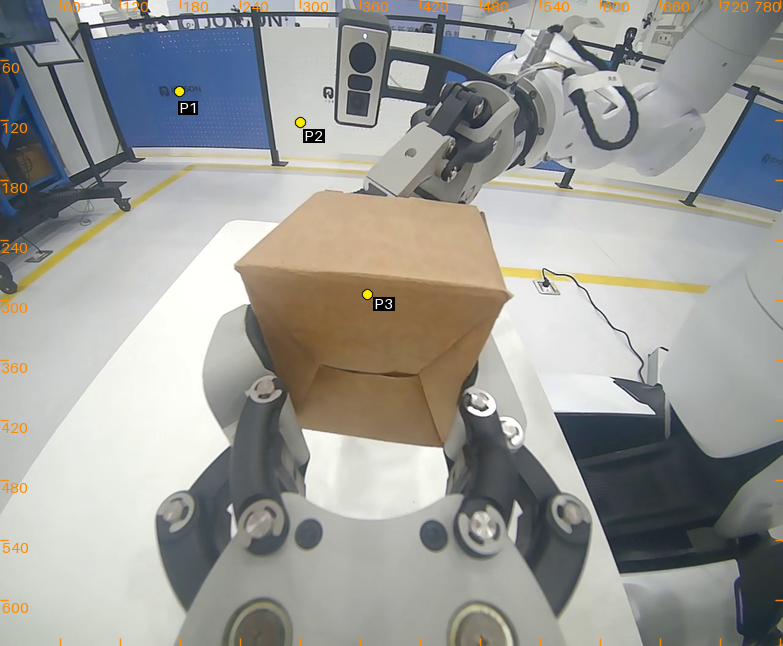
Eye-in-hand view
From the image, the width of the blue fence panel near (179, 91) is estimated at 3.1 feet.
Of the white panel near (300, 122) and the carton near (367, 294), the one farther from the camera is the white panel.
